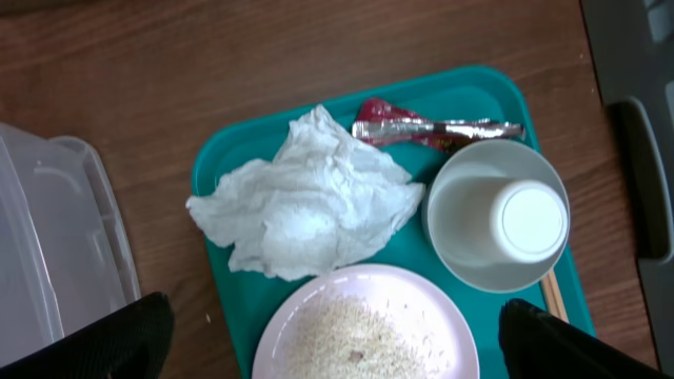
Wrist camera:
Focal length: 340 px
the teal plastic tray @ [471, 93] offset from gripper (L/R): Right: 12 cm
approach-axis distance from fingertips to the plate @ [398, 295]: 15 cm
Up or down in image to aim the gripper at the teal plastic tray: Up
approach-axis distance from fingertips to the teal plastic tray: 26 cm
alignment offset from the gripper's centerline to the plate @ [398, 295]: Right: 5 cm and down: 14 cm
